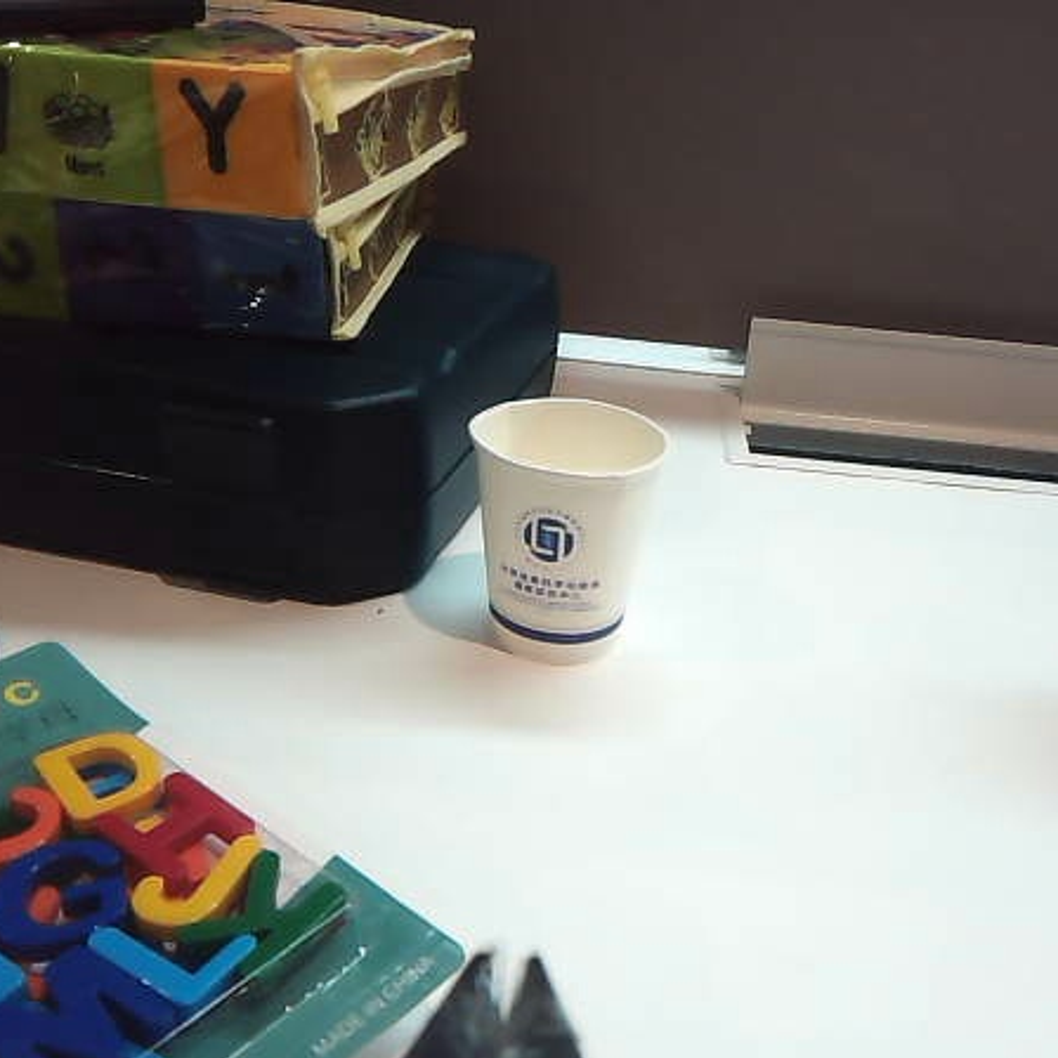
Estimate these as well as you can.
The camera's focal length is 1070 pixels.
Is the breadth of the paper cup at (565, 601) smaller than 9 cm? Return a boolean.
true
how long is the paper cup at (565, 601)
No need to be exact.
I make the paper cup at (565, 601) about 10 cm.
